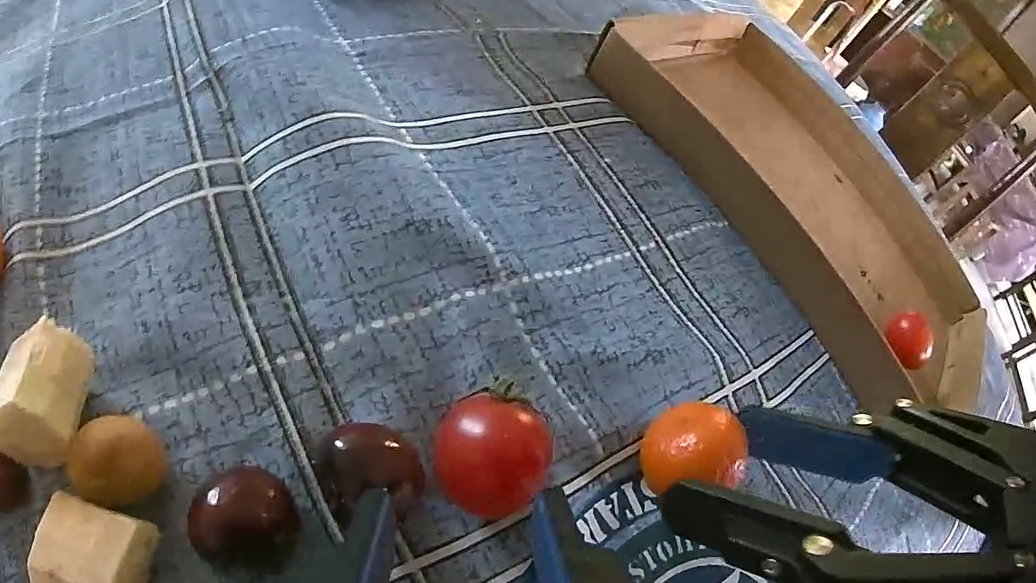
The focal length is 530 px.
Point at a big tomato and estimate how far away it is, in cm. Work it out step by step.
Location: (493, 456)
Edges: (456, 506), (526, 401)
Span in the image = √((526 - 456)² + (506 - 401)²) = 126 px
True span ≈ 3.4 cm
Distance from the camera = focal length · true span / span in the image = 530 · 3.4 / 126 = 14.3 cm
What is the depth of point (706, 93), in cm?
28.8
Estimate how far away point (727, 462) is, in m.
0.148
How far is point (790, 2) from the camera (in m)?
1.403
